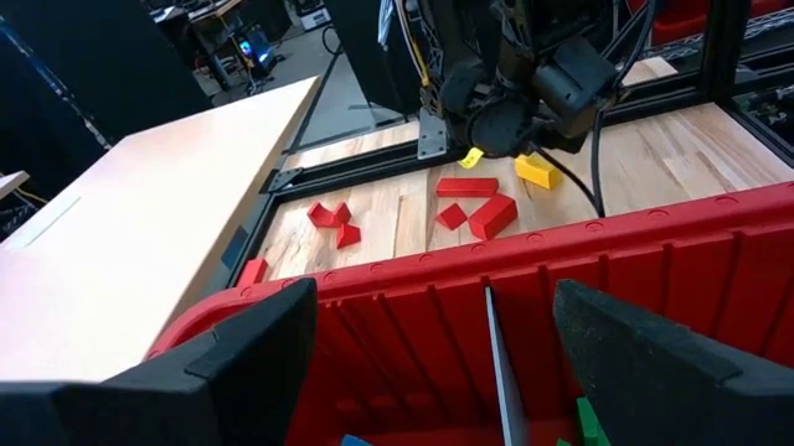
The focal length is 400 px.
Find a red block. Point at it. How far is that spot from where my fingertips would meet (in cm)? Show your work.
Where the fingertips would meet: pixel (437, 296), depth ≈ 11.0 cm
Red block: pixel (494, 216), depth ≈ 51.8 cm
Ahead = object depth - fingertip depth = 51.8 - 11.0 = 40.8 cm
Right of the fingertips ≈ 11.1 cm
Down from the fingertips ≈ -3.2 cm
Straight-line distance = √(ahead² + right² + down²) = √(40.8² + 11.1² + (-3.2)²) = 42.4 cm
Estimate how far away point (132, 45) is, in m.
2.694
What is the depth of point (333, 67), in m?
3.990
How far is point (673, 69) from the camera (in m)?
0.666
